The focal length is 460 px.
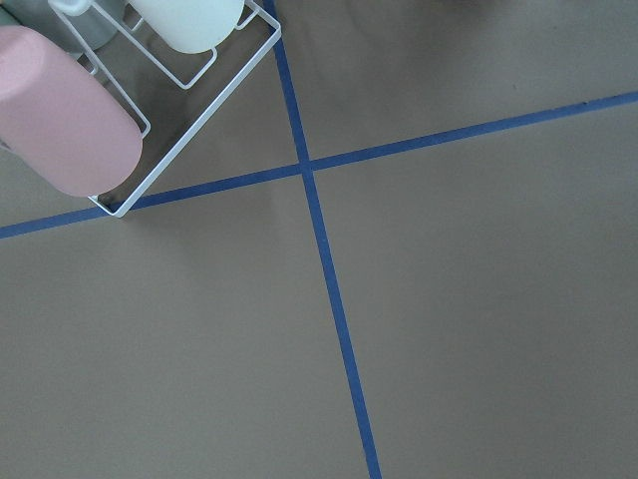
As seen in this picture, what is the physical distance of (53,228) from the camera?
0.41 meters

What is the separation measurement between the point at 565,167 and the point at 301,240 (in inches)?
9.80

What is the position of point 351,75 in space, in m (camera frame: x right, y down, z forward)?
(0.029, -0.153, 0.425)

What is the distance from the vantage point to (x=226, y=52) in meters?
0.42

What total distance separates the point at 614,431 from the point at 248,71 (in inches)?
17.82

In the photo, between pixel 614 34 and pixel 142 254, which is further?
pixel 614 34

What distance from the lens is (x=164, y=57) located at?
42.2cm

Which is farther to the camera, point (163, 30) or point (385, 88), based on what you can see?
point (385, 88)

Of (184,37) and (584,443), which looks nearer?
(184,37)

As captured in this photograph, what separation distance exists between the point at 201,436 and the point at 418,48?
395mm

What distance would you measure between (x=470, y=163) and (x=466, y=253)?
82mm

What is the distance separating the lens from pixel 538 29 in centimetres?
43.3

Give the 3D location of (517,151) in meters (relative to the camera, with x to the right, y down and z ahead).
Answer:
(0.180, -0.083, 0.421)

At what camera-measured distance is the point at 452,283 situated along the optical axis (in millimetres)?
409

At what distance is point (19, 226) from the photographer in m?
0.41

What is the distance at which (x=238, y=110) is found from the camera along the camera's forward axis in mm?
420

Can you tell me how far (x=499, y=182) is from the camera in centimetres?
41.8

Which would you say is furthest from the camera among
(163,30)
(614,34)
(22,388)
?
(614,34)

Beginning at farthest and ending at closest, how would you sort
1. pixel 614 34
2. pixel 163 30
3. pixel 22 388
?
pixel 614 34 → pixel 22 388 → pixel 163 30

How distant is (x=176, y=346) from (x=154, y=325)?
27 mm

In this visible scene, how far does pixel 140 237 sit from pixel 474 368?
313 millimetres

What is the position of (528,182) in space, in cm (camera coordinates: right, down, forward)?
(18.9, -5.4, 41.9)

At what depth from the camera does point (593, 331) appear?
40.7 cm
